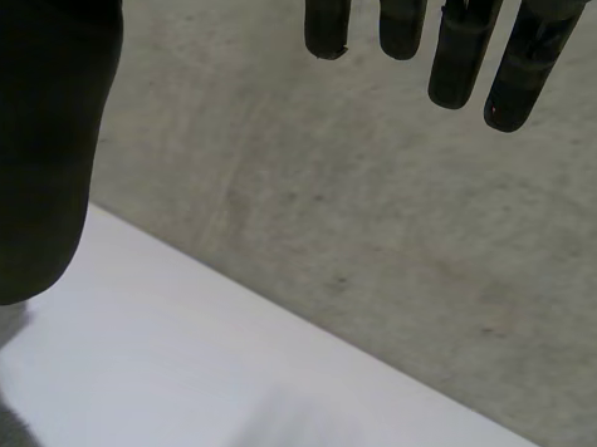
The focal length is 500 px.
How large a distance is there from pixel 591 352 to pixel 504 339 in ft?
0.34

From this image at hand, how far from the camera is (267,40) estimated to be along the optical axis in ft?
2.18

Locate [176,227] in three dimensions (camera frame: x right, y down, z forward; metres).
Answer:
(-0.183, 0.007, 0.750)

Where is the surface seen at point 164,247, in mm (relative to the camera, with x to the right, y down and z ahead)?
(-199, 36, 738)

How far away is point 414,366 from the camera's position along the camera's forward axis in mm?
678

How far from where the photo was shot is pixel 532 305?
0.62m

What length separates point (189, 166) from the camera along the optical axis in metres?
0.73

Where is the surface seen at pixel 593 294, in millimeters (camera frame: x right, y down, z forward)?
(362, 87, 597)

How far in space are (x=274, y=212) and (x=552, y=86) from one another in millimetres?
383

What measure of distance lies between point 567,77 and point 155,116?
54.7 cm

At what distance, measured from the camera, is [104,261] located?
2.096ft

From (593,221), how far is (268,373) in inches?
16.72

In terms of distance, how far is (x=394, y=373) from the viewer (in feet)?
2.18

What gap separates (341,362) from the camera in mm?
640

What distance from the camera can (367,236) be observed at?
0.67m

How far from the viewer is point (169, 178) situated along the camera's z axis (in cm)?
74.0

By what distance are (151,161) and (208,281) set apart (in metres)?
0.20

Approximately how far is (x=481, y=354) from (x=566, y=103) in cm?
33.1
